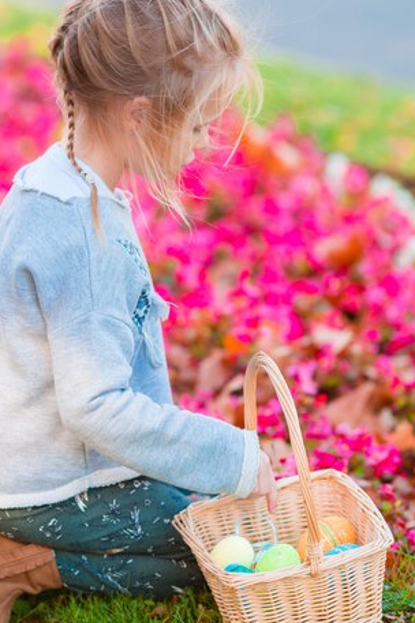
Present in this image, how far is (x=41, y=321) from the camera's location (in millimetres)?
2310

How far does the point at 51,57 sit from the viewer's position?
7.96 ft

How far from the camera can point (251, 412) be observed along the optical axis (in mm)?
2500

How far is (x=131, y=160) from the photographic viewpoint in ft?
7.81

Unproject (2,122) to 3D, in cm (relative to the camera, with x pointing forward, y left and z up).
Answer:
(659, 130, 120)

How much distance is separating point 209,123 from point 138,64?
0.83ft

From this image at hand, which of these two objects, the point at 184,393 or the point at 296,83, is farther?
the point at 296,83

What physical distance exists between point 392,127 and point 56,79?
18.5 feet

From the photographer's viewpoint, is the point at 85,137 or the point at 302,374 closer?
the point at 85,137

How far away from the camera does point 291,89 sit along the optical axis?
793 cm

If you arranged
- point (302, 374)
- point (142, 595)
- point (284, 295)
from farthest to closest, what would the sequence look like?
1. point (284, 295)
2. point (302, 374)
3. point (142, 595)

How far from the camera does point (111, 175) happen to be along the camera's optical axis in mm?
2414

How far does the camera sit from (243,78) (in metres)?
2.39

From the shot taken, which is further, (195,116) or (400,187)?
(400,187)

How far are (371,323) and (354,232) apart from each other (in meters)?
0.61

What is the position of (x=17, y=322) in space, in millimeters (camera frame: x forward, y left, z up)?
(2319, 424, -24)

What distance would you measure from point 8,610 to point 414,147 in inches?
213

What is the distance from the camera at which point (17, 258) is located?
7.36 ft

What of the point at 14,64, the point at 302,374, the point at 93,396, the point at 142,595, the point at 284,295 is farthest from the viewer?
the point at 14,64

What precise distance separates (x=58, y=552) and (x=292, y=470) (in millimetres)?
714

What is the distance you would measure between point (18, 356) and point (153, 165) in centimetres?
53

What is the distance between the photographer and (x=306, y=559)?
7.26 feet

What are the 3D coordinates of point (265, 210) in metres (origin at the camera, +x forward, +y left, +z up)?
(4.91, -0.27, 0.47)
